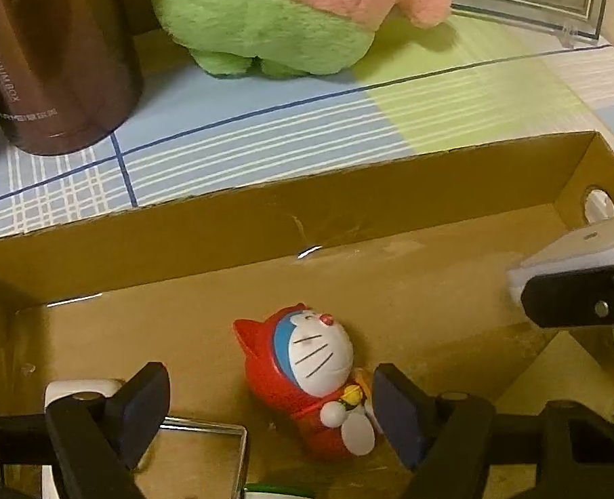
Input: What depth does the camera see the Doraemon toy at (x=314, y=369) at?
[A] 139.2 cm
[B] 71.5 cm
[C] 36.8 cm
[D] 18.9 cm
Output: D
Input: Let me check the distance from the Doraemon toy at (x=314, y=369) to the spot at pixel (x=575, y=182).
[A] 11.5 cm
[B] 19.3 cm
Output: B
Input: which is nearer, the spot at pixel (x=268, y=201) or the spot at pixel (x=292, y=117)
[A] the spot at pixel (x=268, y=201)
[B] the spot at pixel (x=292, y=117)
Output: A
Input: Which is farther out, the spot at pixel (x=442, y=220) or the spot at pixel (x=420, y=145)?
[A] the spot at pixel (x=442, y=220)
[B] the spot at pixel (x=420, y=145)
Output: B
